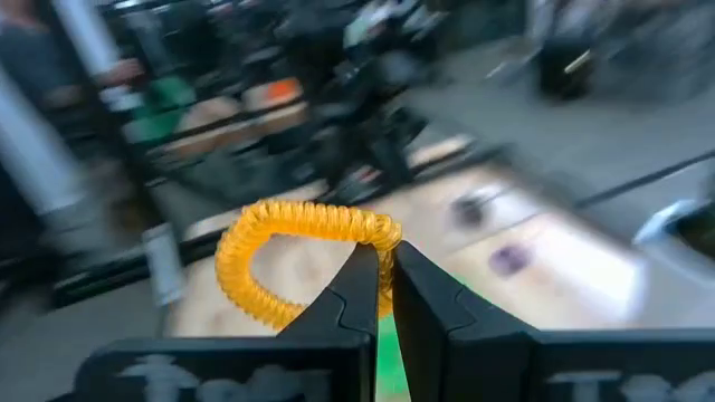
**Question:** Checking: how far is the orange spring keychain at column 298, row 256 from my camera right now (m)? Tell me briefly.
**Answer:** Maybe 0.725 metres.

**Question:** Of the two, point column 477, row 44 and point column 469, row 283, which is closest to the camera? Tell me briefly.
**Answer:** That would be point column 469, row 283.

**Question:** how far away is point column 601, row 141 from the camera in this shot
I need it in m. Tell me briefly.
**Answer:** Somewhere near 2.728 metres.

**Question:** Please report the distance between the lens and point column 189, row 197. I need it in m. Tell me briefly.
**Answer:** About 0.811 metres.

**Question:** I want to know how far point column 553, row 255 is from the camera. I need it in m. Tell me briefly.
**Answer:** Depth: 0.581 metres.

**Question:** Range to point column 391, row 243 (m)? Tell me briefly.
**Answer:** That's 0.101 metres.

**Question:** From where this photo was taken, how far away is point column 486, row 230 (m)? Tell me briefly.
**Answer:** The camera is 0.671 metres from point column 486, row 230.

